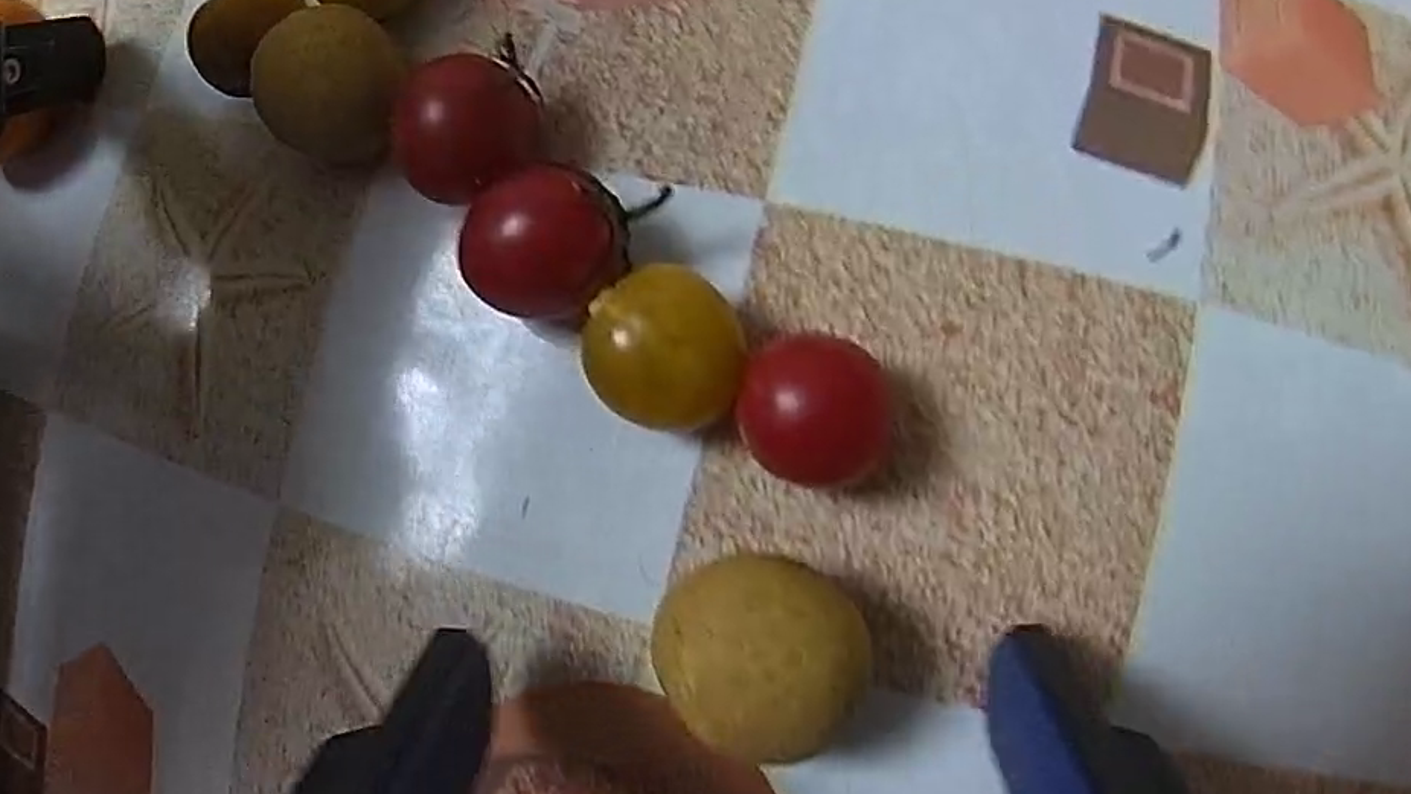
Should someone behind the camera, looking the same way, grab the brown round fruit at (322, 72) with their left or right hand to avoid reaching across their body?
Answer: Left
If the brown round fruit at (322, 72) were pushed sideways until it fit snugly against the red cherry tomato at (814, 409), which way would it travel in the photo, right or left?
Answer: Right
